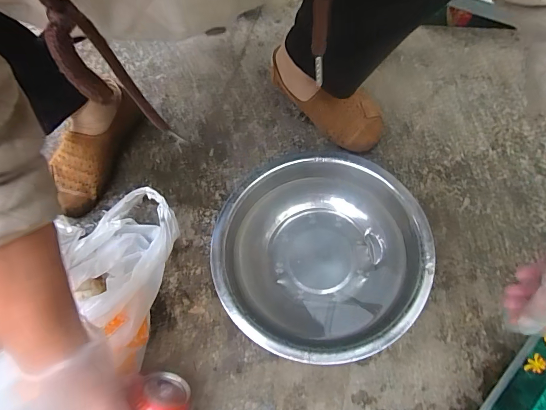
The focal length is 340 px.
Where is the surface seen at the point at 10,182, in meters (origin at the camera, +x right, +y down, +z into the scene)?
(-0.184, -0.015, 0.254)

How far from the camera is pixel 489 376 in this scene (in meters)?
0.404

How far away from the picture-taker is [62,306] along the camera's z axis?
0.297 m

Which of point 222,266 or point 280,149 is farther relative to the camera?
point 280,149

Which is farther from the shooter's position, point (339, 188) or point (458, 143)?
point (458, 143)

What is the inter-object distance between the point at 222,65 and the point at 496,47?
52.6cm

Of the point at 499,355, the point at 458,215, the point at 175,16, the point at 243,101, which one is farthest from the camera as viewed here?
the point at 243,101

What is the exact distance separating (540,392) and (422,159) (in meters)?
0.356

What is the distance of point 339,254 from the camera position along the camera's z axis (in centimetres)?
48.9

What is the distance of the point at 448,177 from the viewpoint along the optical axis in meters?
0.540

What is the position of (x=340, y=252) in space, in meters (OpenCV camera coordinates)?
(0.099, 0.069, 0.489)

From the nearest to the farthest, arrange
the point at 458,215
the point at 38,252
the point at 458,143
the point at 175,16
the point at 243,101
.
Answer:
1. the point at 175,16
2. the point at 38,252
3. the point at 458,215
4. the point at 458,143
5. the point at 243,101

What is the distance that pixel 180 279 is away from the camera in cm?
50.1

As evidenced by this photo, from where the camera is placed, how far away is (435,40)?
67.5 centimetres

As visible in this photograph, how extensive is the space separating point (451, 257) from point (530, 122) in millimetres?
300

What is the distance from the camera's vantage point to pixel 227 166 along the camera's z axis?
0.580 m

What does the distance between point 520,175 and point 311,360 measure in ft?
1.465

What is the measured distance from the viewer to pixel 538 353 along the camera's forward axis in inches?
14.16

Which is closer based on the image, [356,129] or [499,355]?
[499,355]

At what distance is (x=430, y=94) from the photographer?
61.8cm

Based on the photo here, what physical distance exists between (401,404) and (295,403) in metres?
0.132

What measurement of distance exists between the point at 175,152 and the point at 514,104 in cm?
60.0

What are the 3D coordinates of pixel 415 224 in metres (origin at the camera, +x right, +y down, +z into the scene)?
(0.189, 0.026, 0.440)
